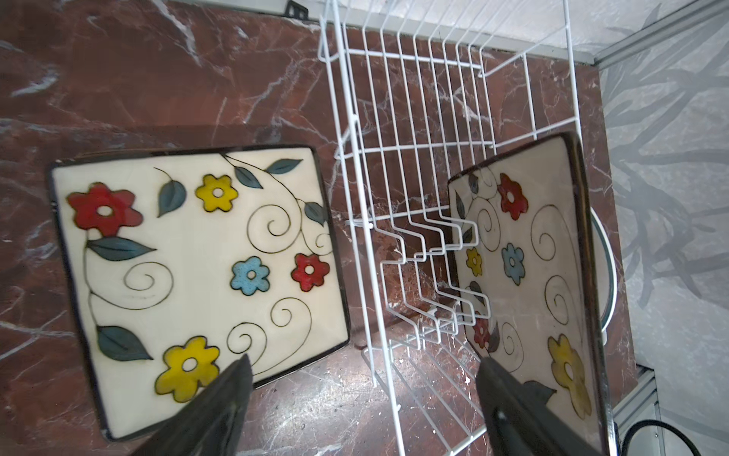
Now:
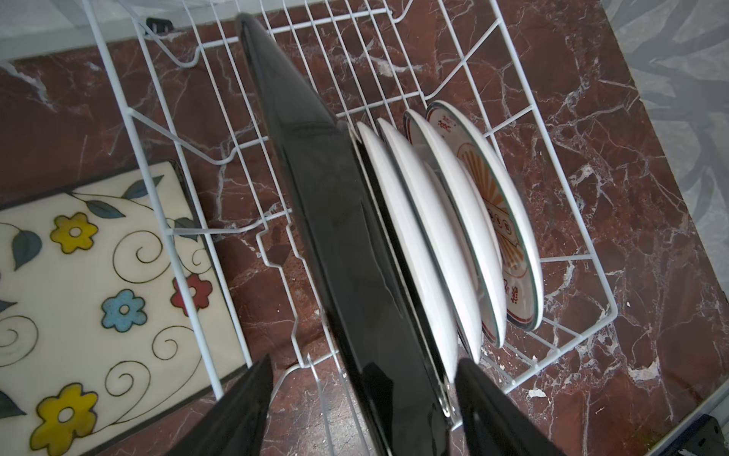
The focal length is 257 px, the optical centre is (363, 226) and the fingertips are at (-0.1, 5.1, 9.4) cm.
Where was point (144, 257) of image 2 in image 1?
[274, 230]
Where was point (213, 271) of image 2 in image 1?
[332, 256]
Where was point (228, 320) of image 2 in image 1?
[336, 300]
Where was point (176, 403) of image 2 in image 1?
[288, 368]
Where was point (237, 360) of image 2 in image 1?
[338, 337]
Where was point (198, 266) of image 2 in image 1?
[320, 248]
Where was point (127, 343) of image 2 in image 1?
[250, 306]
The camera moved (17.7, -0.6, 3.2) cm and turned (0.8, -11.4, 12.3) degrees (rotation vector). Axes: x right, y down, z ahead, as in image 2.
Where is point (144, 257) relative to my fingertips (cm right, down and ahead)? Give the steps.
Match in image 1: (274, 230)
Lens distortion: small
With the camera's turn undone = (274, 230) rotated by (-0.8, 11.4, -12.3) degrees = (331, 246)
Parallax in x = 331 − 144 = 187 px
Pixels from centre = 331 − 363 = -32 px
Depth = (focal length × move right − pixels from centre × move ahead) / parallax = (257 × 17.7 − (-32) × 3.2) / 187 = (4548.9 − (-102.4)) / 187 = 4651.3 / 187 = 24.9 cm
Right of the camera ≈ -21.3 cm
Down from the camera ≈ 2.7 cm
Offset = (right, down, depth) − fingertips = (-21.3, 2.7, 24.9) − (-0.1, 5.1, 9.4) = (-21.2, -2.4, 15.5) cm
If I closed now, would that point be between the fingertips? no
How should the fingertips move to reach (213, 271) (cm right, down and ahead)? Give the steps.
Match in image 1: (332, 256)
Lens distortion: small
With the camera's turn undone = (332, 256) rotated by (-0.8, 11.4, -12.3) degrees = (390, 260)
Parallax in x = 390 − 213 = 177 px
Pixels from centre = 390 − 363 = 27 px
Depth = (focal length × move right − pixels from centre × move ahead) / parallax = (257 × 17.7 − 27 × 3.2) / 177 = (4548.9 − 86.4) / 177 = 4462.5 / 177 = 25.2 cm
Right of the camera ≈ -14.8 cm
Down from the camera ≈ 4.1 cm
Offset = (right, down, depth) − fingertips = (-14.8, 4.1, 25.2) − (-0.1, 5.1, 9.4) = (-14.7, -1.0, 15.8) cm
If I closed now, would that point be between the fingertips? no
